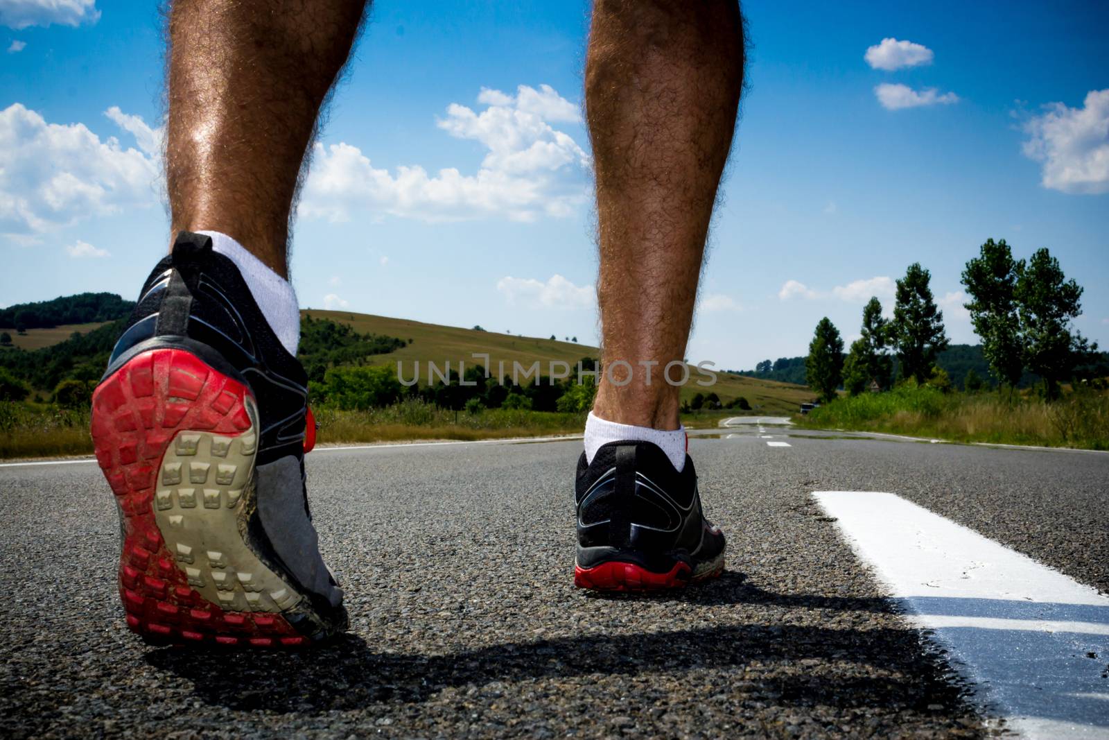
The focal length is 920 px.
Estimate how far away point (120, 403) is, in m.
0.497
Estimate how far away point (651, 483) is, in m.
0.716
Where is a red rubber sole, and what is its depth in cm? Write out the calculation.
Location: (134, 483)
Endpoints: (147, 351), (194, 643)
Apparent span = √((194 - 147)² + (643 - 351)²) = 296 px
Physical span ≈ 16.0 cm
Depth = focal length × physical span / apparent span = 920 × 16.0 / 296 = 49.7 cm
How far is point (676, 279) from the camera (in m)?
0.735
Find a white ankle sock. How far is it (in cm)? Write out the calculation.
Location: (264, 290)
Endpoints: (216, 231), (299, 340)
Apparent span = √((299 - 216)² + (340 - 231)²) = 137 px
Physical span ≈ 8.5 cm
Depth = focal length × physical span / apparent span = 920 × 8.5 / 137 = 57.1 cm
